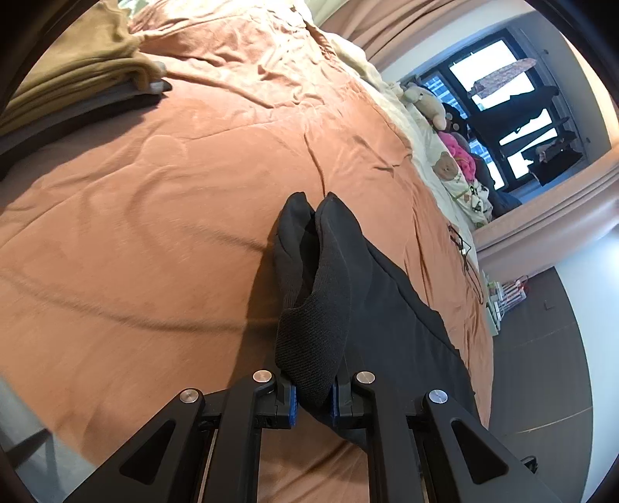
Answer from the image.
From this vantage point, how far off is the orange bedspread at 174,193? Report lengths in cm. No need to be exact. Say it as you would aloud.
=> nineteen centimetres
Find which of the black garment at 341,279 and point 128,138 lies farther from the camera.
=> point 128,138
Check whether the distance from the camera to the cream bear-print quilt at 444,154 exceeds 200 centimetres.
=> no
How far away from the viewer does point 121,380 sit? Report lengths in cm. No need to be exact. Say it as you would aloud.
=> ten centimetres
Which one's further back, point 283,385 or point 236,375?
=> point 236,375
When you look at this photo, can you tell me which of the two, point 317,435 or point 330,78, is positioned farther away from the camera that took it?
=> point 330,78
Give the depth of point 167,132 relative to the camera. Report lengths in cm. No need to be exact. Say it as you would aloud.
=> twenty centimetres
Point 317,435 and point 236,375: distance? Report lengths in cm. No need to be exact. Say it as you would aloud.
=> ten centimetres
